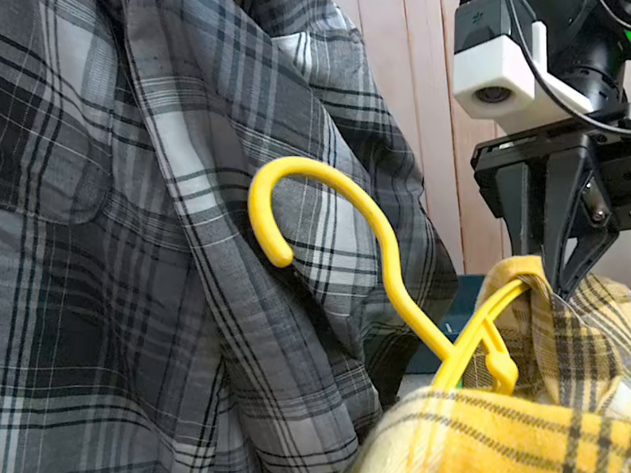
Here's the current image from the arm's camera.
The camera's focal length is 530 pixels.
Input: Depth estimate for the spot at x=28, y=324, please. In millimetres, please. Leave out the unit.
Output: 335
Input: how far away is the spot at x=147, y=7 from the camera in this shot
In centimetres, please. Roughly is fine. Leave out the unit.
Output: 26
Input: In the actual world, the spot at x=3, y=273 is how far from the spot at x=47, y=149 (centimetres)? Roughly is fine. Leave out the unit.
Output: 7
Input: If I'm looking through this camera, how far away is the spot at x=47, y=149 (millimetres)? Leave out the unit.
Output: 303
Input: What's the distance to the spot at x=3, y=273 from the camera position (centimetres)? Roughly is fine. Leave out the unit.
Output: 33
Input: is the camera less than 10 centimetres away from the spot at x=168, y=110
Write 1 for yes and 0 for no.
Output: 0
